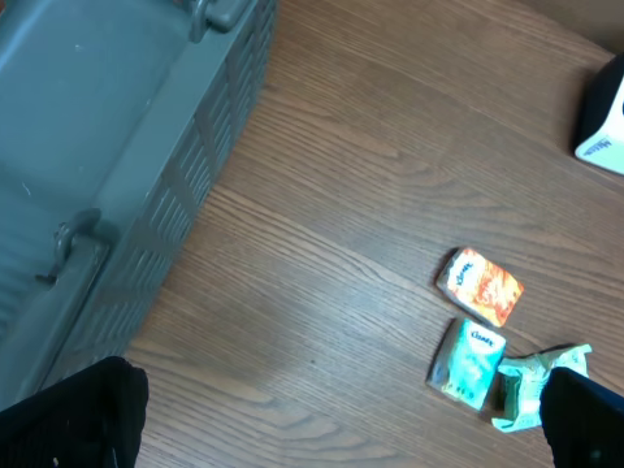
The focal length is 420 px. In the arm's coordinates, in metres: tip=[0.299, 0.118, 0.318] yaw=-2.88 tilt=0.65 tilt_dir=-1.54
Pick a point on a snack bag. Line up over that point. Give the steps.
Snack bag: at (476, 284)
Going straight down, the gripper lands at: (280, 328)
Offset right in the picture ≈ 0.191 m
Offset up in the picture ≈ 0.045 m
Picture right, in the arm's axes = (cos(yaw), sin(yaw)) = (cos(-2.88), sin(-2.88)) = (-0.966, -0.259)
Picture up, in the arm's axes = (-sin(yaw), cos(yaw)) = (0.259, -0.966)
Move = offset right × picture right + offset up × picture up = 0.191 × (-0.966, -0.259) + 0.045 × (0.259, -0.966) = (-0.173, -0.093) m
Goal = tip + move = (0.299, 0.118) + (-0.173, -0.093) = (0.126, 0.025) m
Distance to move = √((-0.173)² + (-0.093)²) = 0.196 m
Lined up before the move (within 0.02 m)? 0.196 ≥ 0.02, so no
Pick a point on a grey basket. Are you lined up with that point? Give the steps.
Grey basket: at (89, 92)
Going straight down, the gripper lands at: (280, 328)
Offset right in the picture ≈ -0.188 m
Offset up in the picture ≈ 0.215 m
Picture right, in the arm's axes = (cos(yaw), sin(yaw)) = (cos(-2.88), sin(-2.88)) = (-0.966, -0.259)
Picture up, in the arm's axes = (-sin(yaw), cos(yaw)) = (0.259, -0.966)
Move = offset right × picture right + offset up × picture up = -0.188 × (-0.966, -0.259) + 0.215 × (0.259, -0.966) = (0.237, -0.159) m
Goal = tip + move = (0.299, 0.118) + (0.237, -0.159) = (0.536, -0.041) m
Distance to move = √(0.237² + (-0.159)²) = 0.285 m
Lined up (within 0.02 m)? 0.285 ≥ 0.02, so no
